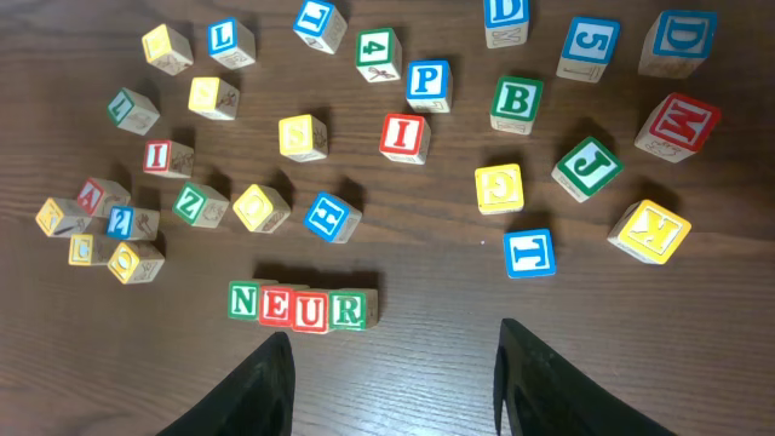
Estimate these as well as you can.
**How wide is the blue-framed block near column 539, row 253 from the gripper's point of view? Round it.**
Approx. 3 centimeters

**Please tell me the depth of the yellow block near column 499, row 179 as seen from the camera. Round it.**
Approx. 27 centimeters

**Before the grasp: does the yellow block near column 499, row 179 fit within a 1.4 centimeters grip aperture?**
No

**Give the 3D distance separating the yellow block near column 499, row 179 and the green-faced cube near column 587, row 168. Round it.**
Approx. 6 centimeters

